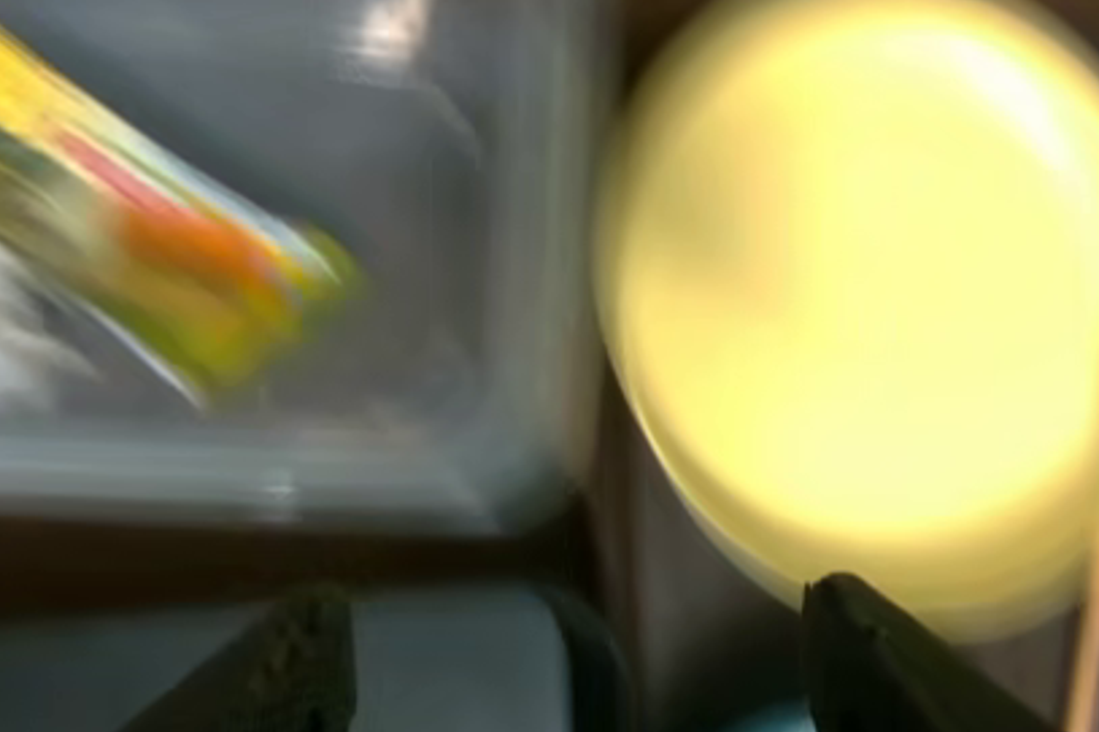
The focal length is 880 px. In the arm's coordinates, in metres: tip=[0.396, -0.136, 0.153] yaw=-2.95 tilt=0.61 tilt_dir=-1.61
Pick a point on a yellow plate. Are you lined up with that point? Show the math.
Yellow plate: pixel (895, 268)
Where the gripper would land, going straight down: (474, 503)
Offset right in the picture: about 0.128 m
Offset up in the picture: about 0.072 m
Picture right, in the arm's axes = (cos(yaw), sin(yaw)) = (cos(-2.95), sin(-2.95)) = (-0.982, -0.190)
Picture up, in the arm's axes = (-sin(yaw), cos(yaw)) = (0.190, -0.982)
Move = offset right * picture right + offset up * picture up = 0.128 * (-0.982, -0.190) + 0.072 * (0.190, -0.982) = (-0.112, -0.095) m
Target = tip + move = (0.396, -0.136) + (-0.112, -0.095) = (0.284, -0.231) m
Distance to move = sqrt((-0.112)^2 + (-0.095)^2) = 0.147 m
Lined up (within 0.02 m)? 0.147 >= 0.02, so no
